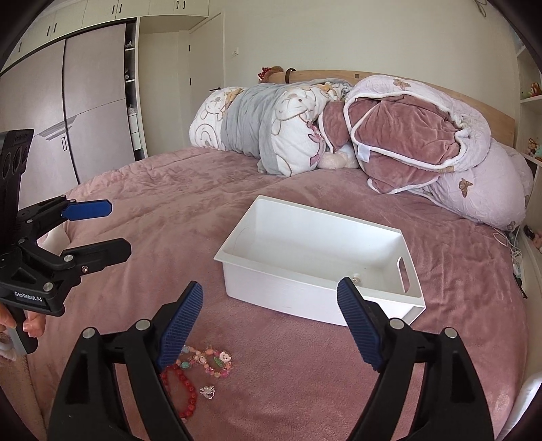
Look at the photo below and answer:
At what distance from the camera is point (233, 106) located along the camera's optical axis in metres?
0.997

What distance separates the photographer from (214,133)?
1.092 meters

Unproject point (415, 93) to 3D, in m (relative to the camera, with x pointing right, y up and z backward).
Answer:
(0.512, 0.468, -0.492)

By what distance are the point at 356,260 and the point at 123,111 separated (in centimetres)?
236.4

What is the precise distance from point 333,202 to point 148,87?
106.68 inches

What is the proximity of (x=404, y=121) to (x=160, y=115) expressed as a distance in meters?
2.776

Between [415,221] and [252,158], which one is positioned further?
[252,158]

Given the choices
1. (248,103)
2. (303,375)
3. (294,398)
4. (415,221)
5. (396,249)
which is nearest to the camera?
(294,398)

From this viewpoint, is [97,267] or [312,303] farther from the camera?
[312,303]

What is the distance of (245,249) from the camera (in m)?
0.367

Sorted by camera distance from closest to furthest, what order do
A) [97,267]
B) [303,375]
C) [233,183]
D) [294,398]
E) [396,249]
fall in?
[97,267] → [294,398] → [303,375] → [396,249] → [233,183]

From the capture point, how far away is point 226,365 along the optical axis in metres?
0.230

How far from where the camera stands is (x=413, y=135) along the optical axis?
1.694ft

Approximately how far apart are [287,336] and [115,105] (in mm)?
2357

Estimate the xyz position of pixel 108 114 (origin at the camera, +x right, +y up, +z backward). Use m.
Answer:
(-1.594, 1.089, -1.359)

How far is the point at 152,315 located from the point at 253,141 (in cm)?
85.3

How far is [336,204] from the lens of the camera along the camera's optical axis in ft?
1.818

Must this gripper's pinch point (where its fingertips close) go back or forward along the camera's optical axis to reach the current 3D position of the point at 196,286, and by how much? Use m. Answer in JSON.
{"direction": "back", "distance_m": 0.023}

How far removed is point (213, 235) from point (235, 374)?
265mm

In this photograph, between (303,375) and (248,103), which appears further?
(248,103)

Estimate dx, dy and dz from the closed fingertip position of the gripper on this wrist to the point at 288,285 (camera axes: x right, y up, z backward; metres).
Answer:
(0.020, -0.038, -0.122)

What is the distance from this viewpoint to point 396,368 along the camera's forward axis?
4.7 centimetres

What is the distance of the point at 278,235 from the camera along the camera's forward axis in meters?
0.415

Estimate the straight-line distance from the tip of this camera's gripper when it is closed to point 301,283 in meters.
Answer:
0.115

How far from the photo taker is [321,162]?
72.8 cm

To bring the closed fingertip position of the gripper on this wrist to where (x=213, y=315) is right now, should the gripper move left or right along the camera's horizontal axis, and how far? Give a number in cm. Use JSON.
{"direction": "left", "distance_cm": 8.8}

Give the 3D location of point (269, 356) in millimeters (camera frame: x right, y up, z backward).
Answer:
(-1, -178, -244)
